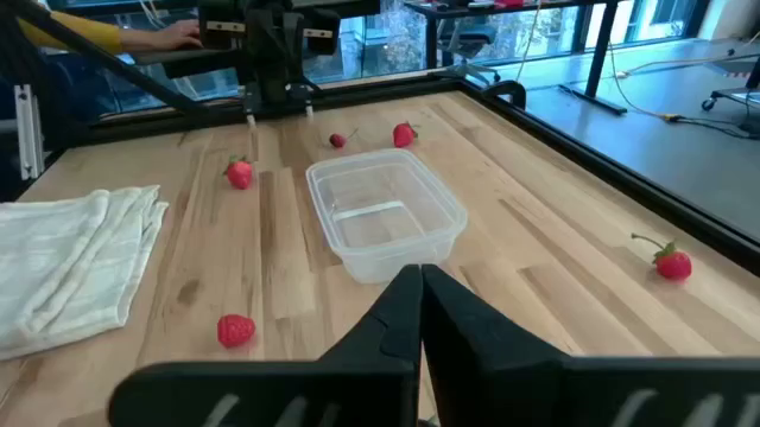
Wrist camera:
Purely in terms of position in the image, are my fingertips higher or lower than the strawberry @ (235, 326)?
higher
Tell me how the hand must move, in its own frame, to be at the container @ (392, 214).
0.6 cm left, 9.7 cm down, 31.3 cm forward
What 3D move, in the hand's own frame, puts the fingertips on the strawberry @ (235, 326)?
12.7 cm left, 12.7 cm down, 14.7 cm forward
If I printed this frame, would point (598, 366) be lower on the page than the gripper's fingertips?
yes
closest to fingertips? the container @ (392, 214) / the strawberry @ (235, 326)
the strawberry
